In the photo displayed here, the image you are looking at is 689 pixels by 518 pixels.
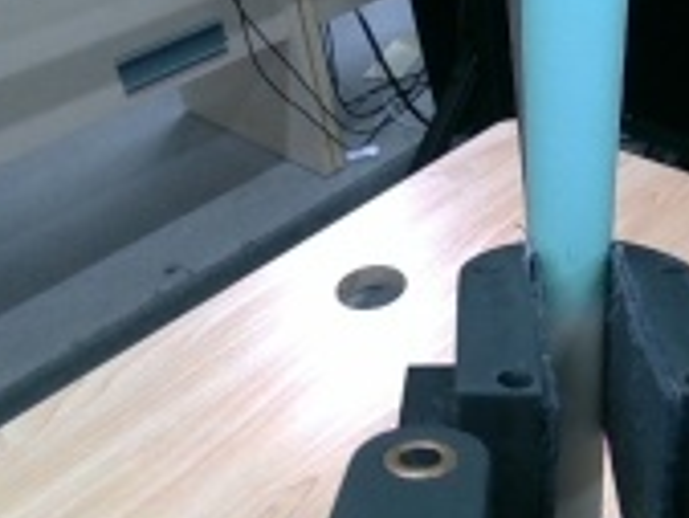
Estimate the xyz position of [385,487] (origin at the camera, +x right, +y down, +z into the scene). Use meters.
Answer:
(0.003, 0.017, 0.067)

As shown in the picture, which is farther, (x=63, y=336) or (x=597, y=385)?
(x=63, y=336)

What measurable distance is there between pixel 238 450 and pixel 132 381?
0.346 feet

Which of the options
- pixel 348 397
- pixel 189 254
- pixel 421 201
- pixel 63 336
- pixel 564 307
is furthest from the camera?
pixel 189 254

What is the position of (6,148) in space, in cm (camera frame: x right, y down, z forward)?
(-53.5, -17.7, 152.7)

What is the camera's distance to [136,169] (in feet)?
7.076

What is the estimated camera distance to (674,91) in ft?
4.054

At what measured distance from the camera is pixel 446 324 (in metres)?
0.573

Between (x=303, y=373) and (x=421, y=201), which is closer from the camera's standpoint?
(x=303, y=373)

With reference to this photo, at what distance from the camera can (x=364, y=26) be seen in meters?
2.038

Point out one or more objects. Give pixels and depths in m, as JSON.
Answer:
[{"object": "spatula", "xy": [568, 6], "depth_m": 0.080}]

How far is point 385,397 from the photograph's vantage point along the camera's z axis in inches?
20.85

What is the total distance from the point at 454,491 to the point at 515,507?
0.046 feet

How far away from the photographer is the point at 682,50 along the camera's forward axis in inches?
46.86

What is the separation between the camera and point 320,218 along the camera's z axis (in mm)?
1903

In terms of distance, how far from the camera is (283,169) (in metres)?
2.041

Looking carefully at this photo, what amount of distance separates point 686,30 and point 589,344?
119.2 centimetres

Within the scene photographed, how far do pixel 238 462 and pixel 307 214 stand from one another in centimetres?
138.4
